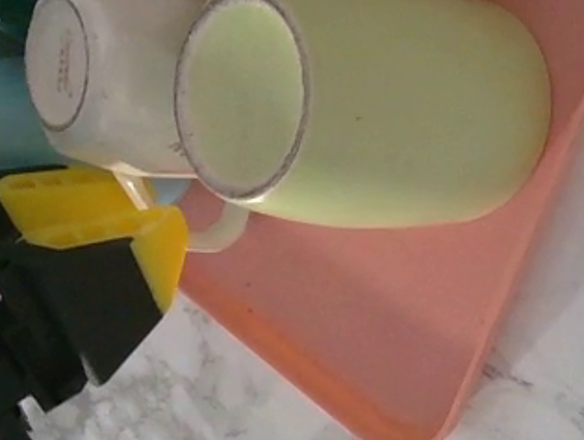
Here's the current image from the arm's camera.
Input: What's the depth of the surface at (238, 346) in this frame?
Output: Around 36.9 centimetres.
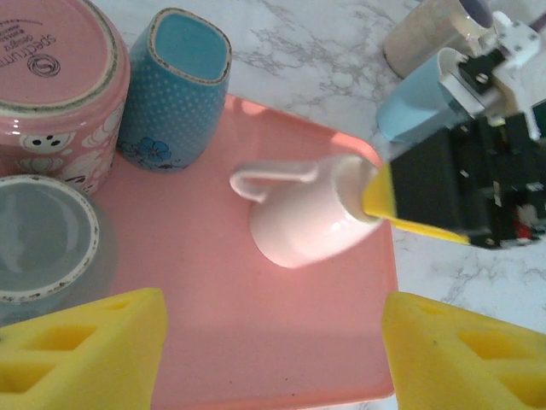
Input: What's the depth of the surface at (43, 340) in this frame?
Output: Around 6.7 centimetres.
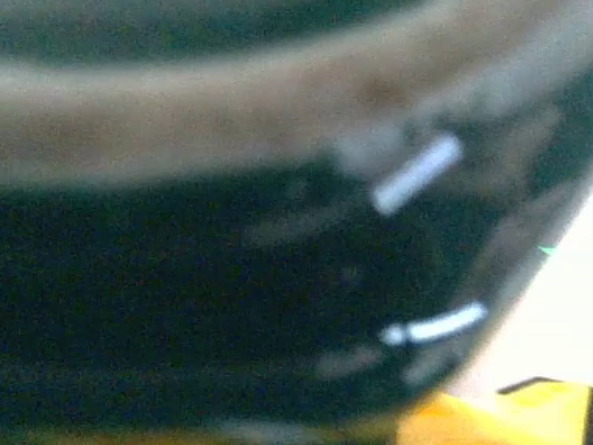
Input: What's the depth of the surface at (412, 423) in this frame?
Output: Around 7.5 centimetres.
